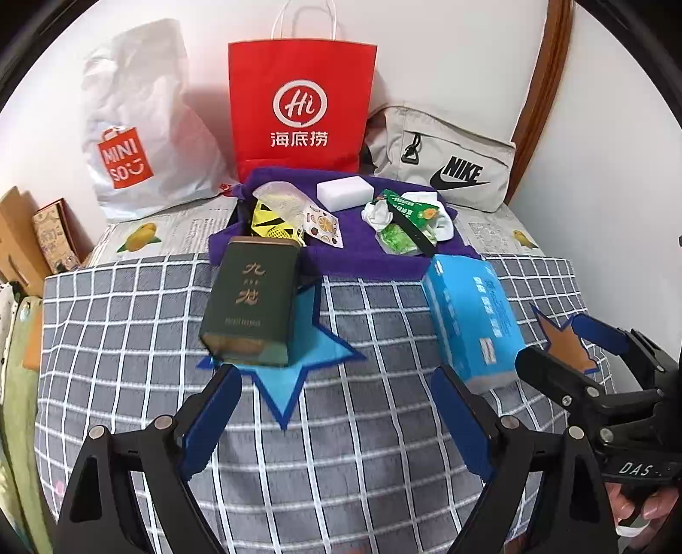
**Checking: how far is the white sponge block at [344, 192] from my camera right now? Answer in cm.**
40 centimeters

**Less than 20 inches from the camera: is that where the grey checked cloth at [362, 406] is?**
yes

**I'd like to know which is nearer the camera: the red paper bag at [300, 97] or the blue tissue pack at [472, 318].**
the blue tissue pack

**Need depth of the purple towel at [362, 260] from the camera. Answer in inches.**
12 inches

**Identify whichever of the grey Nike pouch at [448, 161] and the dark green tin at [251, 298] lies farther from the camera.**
the grey Nike pouch

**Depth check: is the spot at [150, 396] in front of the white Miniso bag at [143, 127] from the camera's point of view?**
yes

